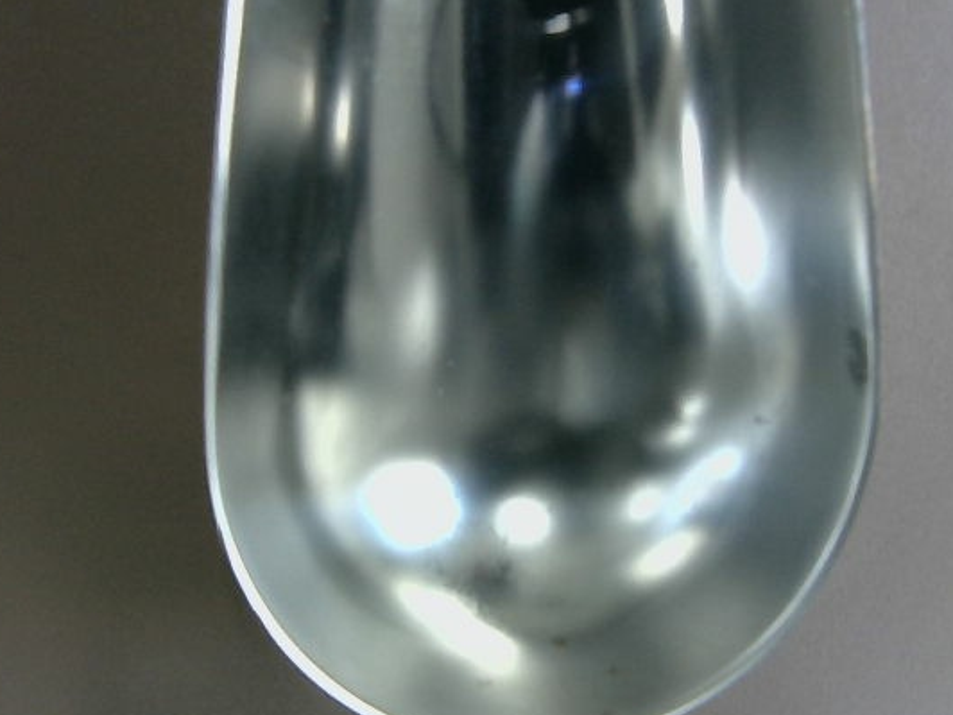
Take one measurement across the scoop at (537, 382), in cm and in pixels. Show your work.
Physical span ≈ 12.1 cm
Edges: (206, 382), (873, 382)
Apparent span = 873 - 206 = 667 px
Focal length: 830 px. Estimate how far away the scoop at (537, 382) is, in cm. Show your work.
Depth = focal length · physical span / apparent span = 830 · 12.1 / 667 = 15.1 cm
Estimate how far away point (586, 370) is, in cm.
15.0
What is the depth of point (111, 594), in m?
0.162
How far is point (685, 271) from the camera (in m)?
0.148
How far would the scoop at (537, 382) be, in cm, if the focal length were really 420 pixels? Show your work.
Depth = focal length · physical span / apparent span = 420 · 12.1 / 667 = 7.6 cm
